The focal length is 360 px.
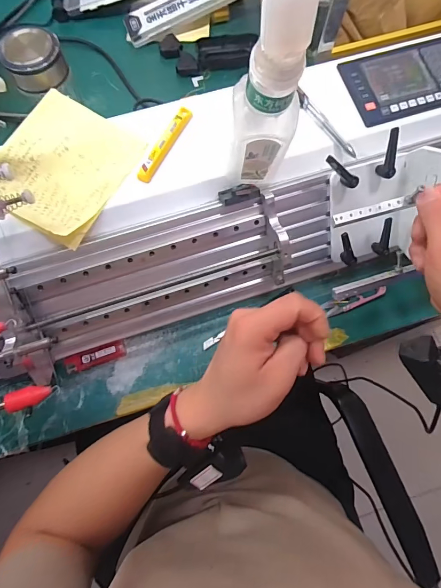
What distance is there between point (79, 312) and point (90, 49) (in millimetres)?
527

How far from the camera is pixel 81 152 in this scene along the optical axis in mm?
412

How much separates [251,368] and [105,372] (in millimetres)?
262

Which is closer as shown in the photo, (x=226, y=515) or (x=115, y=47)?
(x=226, y=515)

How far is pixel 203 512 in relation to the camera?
0.396 meters

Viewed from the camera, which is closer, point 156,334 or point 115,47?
point 156,334

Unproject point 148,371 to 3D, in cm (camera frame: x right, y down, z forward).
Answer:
(-9.6, 10.3, 47.7)

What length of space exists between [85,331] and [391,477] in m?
0.497

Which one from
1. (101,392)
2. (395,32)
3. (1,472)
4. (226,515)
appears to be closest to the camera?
(226,515)

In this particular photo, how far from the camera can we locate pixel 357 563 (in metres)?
0.301

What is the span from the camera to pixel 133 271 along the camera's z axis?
16.13 inches

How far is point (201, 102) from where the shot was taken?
0.432 meters

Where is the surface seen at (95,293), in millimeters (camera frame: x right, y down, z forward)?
(-144, -1, 414)

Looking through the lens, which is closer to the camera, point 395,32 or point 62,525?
point 62,525

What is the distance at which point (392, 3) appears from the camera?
50.7 centimetres

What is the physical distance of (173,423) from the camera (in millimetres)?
325

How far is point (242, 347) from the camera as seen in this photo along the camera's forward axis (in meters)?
0.290

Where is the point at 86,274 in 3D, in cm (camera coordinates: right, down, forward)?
(-15.0, -2.2, 40.0)

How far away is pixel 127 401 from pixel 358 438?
0.361m

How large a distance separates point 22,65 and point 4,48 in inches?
1.05

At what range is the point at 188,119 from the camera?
1.386ft

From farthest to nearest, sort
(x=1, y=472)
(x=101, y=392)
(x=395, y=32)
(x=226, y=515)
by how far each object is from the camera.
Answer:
1. (x=1, y=472)
2. (x=395, y=32)
3. (x=101, y=392)
4. (x=226, y=515)

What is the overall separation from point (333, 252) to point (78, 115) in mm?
353
